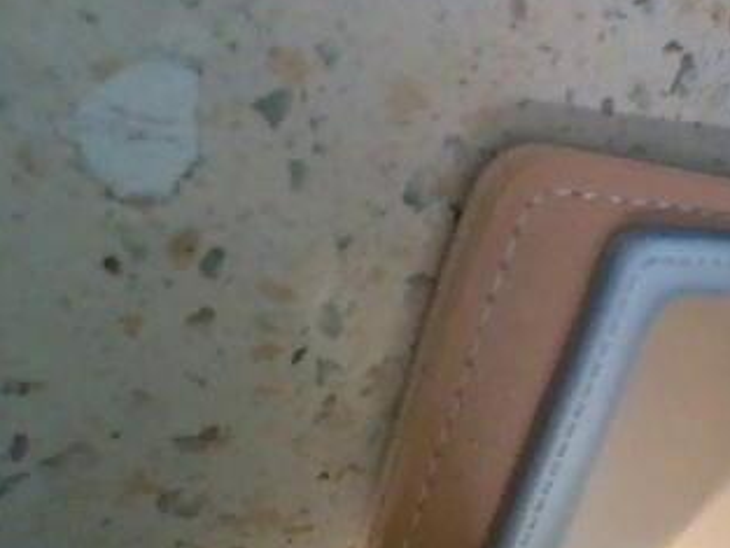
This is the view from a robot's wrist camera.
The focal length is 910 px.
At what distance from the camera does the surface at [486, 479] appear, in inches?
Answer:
roughly 3.2 in
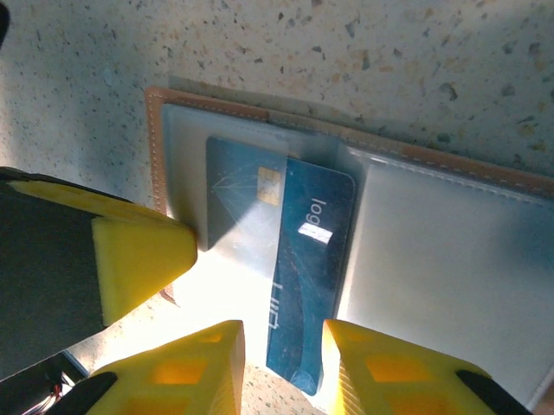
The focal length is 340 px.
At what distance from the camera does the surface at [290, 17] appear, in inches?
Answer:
roughly 3.7 in
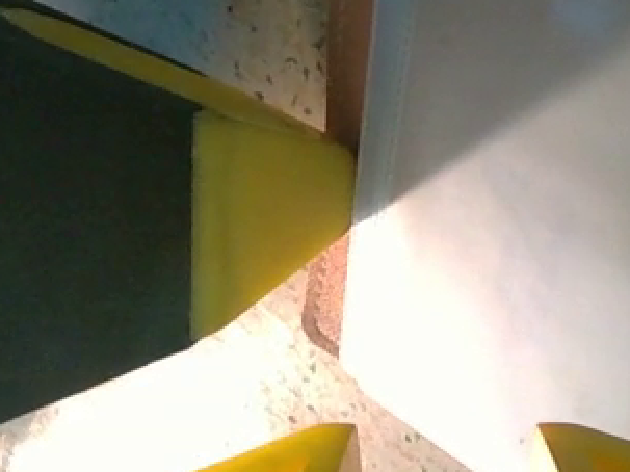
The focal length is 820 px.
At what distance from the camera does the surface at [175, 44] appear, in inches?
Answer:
roughly 7.1 in
